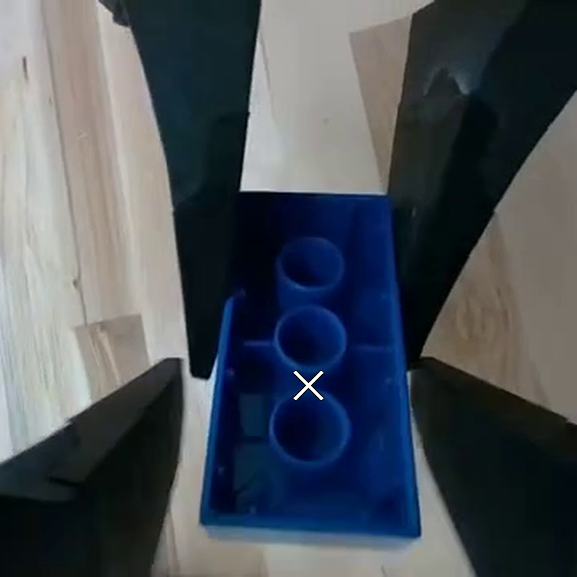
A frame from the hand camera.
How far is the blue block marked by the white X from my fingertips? 0.7 inches
